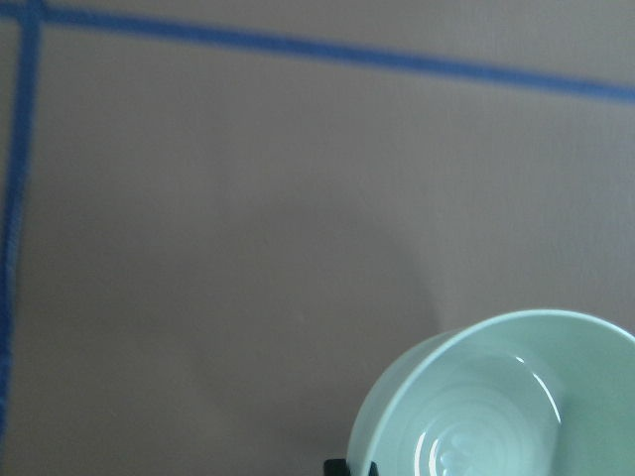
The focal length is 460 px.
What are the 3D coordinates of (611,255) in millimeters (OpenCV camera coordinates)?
(172, 9, 269)

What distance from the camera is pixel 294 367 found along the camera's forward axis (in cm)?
23.4

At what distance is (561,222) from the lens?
26.6 centimetres

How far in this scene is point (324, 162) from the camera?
9.47 inches

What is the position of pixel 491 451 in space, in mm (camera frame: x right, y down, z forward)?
(80, 97, 213)

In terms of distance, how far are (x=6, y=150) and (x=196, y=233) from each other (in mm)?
97

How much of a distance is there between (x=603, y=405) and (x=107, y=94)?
268mm

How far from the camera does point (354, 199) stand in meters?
0.24

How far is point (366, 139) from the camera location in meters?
0.24

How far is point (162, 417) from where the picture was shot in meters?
0.22

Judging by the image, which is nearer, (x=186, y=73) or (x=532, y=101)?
(x=186, y=73)

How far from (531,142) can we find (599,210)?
0.191 ft

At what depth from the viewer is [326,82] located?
24.3cm

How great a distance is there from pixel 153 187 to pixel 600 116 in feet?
0.84

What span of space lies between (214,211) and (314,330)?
0.08 meters

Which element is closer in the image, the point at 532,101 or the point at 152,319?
the point at 152,319

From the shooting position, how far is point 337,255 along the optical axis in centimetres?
23.9

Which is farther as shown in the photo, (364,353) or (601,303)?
(601,303)

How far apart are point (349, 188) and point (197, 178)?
0.08 metres

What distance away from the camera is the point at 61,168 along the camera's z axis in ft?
0.72

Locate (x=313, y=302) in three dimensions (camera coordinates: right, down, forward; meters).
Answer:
(-0.003, 0.032, 0.235)
